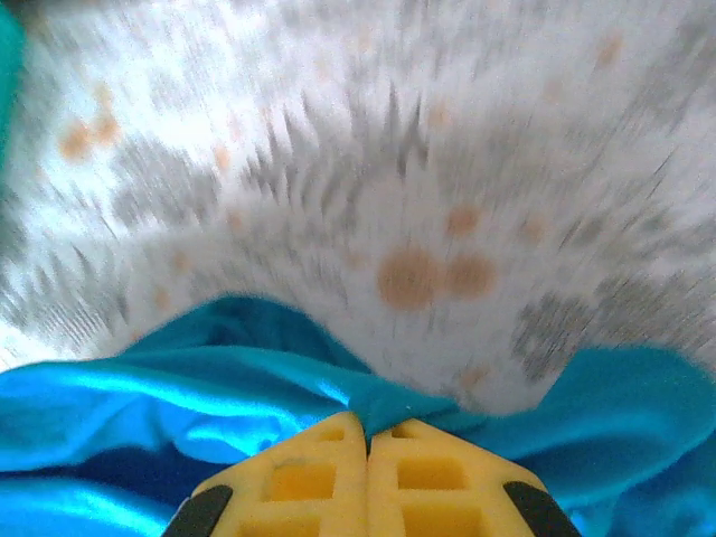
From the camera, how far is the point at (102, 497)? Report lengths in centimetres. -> 21.5
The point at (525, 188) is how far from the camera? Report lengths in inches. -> 11.4
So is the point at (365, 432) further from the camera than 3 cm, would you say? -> yes
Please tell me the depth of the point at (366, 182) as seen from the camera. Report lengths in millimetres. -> 327
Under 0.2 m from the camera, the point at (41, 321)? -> no
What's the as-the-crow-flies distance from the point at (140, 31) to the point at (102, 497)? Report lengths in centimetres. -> 41.3
